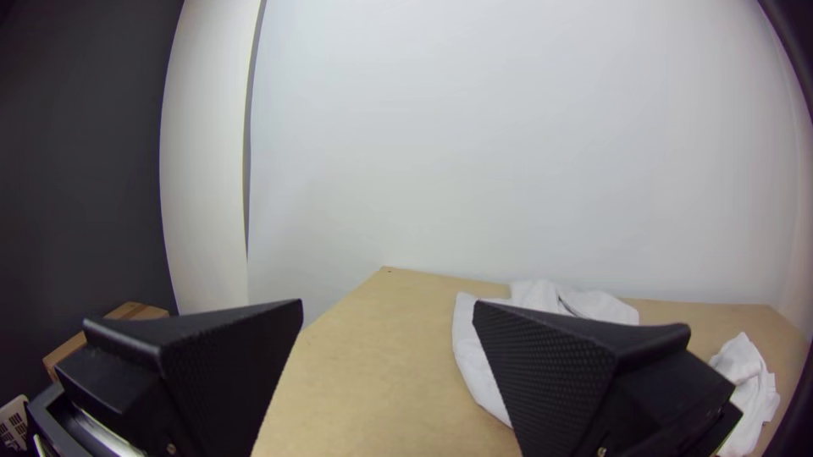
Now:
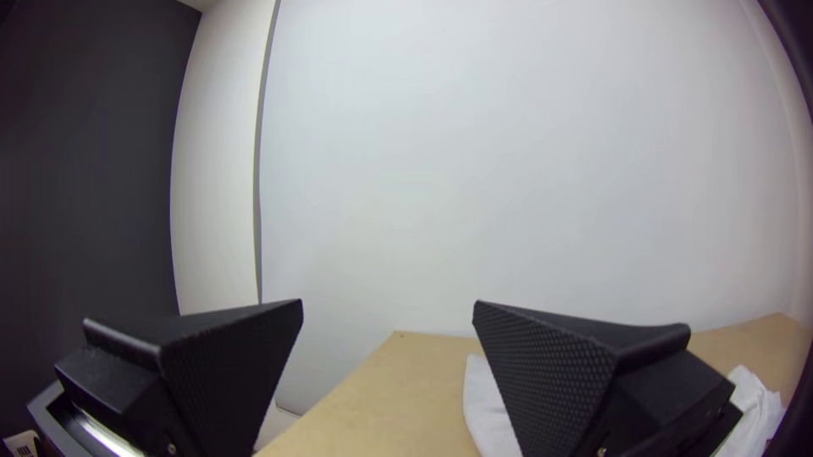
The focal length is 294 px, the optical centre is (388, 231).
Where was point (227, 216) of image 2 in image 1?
[216, 151]
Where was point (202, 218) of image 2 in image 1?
[191, 156]
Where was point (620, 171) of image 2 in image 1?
[621, 125]
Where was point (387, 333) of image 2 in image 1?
[374, 269]
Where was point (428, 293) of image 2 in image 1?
[418, 227]
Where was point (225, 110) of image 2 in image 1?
[220, 47]
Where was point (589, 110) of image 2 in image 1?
[593, 62]
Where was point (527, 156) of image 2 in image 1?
[527, 97]
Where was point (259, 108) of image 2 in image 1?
[254, 43]
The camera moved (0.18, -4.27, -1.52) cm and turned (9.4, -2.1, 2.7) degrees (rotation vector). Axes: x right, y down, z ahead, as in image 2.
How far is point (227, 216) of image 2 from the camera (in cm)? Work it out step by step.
Match in image 1: (216, 151)
Lens distortion: too large to triangulate
Depth by eye ≈ 80.0 cm
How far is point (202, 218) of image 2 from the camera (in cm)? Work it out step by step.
Match in image 1: (191, 156)
Lens distortion: too large to triangulate
Depth by eye ≈ 85.5 cm
